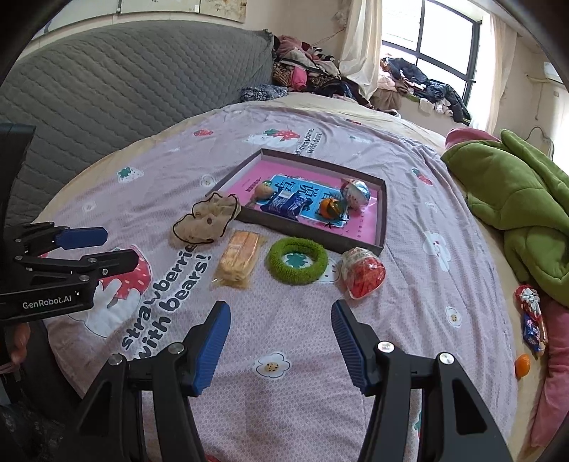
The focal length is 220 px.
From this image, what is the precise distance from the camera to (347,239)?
298 millimetres

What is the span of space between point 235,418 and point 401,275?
28.5 centimetres

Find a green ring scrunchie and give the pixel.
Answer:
[297,259]

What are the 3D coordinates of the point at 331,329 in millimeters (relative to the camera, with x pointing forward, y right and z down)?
(229, 55, 91)

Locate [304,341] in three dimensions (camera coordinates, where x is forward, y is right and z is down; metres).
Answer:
(0.211, 0.022, 0.096)

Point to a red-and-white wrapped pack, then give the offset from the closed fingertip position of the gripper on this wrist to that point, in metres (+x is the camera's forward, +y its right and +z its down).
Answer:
(363,273), offset (0.113, 0.093, -0.008)

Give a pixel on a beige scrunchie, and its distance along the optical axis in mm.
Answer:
[205,222], 280 mm

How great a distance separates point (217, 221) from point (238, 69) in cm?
132.0

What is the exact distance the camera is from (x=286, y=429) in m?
0.154

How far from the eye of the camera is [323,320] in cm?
23.8

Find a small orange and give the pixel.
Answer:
(522,365)

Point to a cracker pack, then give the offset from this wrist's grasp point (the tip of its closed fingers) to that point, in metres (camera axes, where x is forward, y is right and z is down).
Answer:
(239,258), offset (0.131, -0.053, -0.025)

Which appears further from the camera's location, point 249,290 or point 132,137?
point 132,137

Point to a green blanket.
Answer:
(522, 199)

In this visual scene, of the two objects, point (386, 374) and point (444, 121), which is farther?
point (444, 121)

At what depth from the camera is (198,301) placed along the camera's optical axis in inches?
9.36

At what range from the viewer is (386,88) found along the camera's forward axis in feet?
5.855

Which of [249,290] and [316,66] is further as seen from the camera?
[316,66]

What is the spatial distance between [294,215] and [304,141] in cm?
36.8

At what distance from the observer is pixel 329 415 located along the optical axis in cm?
16.5

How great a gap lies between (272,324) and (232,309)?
0.048 metres

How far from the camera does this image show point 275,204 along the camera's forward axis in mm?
345

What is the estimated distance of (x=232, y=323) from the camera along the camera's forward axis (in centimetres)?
22.3
